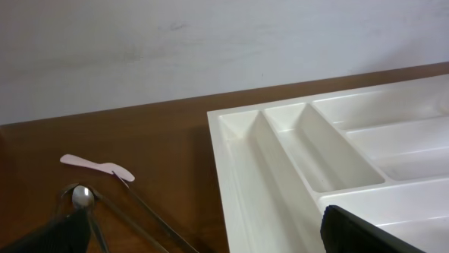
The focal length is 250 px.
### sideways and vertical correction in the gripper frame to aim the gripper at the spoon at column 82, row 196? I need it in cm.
left 17.5 cm; down 15.8 cm

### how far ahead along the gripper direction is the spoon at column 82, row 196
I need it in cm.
19.7 cm

